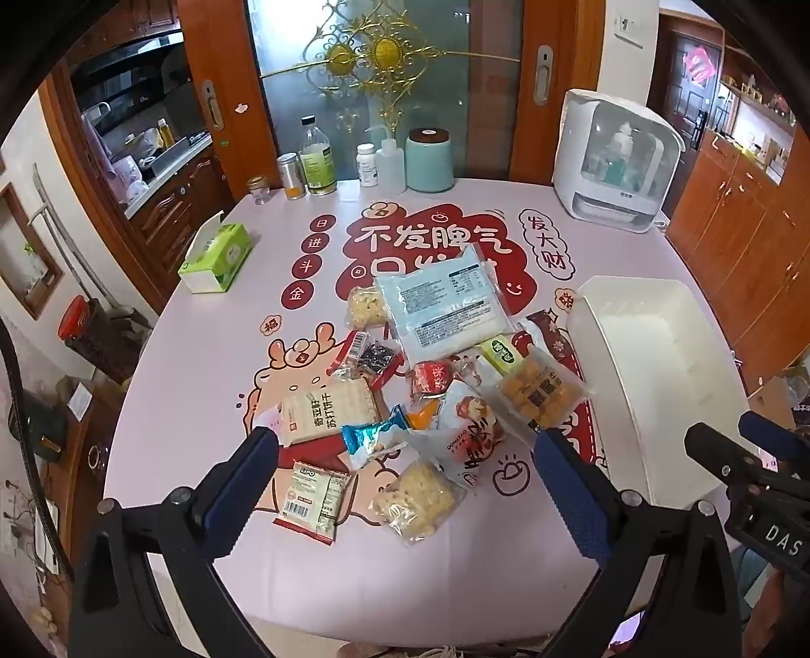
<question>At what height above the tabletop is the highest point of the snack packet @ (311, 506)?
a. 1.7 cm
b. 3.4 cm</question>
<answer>a.</answer>
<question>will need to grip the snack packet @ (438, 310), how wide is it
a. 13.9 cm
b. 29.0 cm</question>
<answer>a.</answer>
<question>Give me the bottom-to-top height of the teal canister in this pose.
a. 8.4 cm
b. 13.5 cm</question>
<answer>b.</answer>
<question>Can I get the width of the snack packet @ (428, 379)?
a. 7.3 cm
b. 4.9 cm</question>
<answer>b.</answer>
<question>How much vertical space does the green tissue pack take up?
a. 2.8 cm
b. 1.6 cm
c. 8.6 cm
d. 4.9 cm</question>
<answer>c.</answer>
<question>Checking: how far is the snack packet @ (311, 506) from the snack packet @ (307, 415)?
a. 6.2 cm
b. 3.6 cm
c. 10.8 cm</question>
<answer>c.</answer>
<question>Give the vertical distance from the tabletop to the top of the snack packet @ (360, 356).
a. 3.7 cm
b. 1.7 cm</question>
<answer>b.</answer>
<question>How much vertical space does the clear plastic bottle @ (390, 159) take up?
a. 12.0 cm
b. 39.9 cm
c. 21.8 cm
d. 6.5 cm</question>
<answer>a.</answer>
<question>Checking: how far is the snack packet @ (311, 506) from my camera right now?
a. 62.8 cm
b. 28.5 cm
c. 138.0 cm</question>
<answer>b.</answer>
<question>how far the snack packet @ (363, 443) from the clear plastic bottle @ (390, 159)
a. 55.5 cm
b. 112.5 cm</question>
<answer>a.</answer>
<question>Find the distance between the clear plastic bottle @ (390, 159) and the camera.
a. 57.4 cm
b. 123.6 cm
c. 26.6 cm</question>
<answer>a.</answer>
